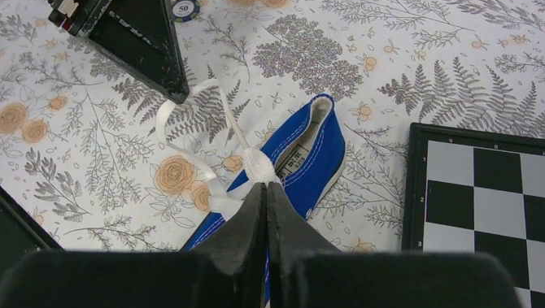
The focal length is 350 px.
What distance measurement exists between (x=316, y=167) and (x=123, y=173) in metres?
0.196

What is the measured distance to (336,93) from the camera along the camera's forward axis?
13.91 inches

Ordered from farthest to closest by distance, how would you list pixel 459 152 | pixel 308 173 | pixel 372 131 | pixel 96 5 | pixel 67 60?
pixel 67 60, pixel 372 131, pixel 459 152, pixel 308 173, pixel 96 5

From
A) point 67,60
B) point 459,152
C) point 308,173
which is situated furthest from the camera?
point 67,60

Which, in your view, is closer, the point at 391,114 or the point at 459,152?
the point at 459,152

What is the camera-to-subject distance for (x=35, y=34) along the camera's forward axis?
1.438 feet

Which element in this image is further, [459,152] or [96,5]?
[459,152]

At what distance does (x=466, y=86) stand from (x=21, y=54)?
0.510 metres

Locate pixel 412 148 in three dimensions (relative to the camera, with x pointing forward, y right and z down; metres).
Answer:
(0.299, 0.119, -0.005)

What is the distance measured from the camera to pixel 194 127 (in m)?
0.355

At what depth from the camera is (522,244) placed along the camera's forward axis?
0.849ft

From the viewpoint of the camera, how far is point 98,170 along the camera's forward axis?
0.348 meters

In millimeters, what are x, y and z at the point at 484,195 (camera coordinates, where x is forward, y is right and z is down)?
(276, 166, 32)

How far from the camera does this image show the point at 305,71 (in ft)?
1.209

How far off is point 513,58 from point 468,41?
45 mm

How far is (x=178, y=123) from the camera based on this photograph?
360 millimetres

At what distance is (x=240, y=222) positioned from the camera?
0.327 ft

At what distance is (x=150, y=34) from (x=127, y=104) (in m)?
0.167

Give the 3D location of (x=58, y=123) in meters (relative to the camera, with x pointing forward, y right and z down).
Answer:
(0.377, -0.233, -0.033)

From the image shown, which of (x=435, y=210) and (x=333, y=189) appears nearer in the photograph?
(x=435, y=210)

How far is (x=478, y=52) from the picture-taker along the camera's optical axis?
354 mm

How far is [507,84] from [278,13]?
25.0 centimetres

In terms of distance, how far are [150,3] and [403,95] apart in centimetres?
24.2
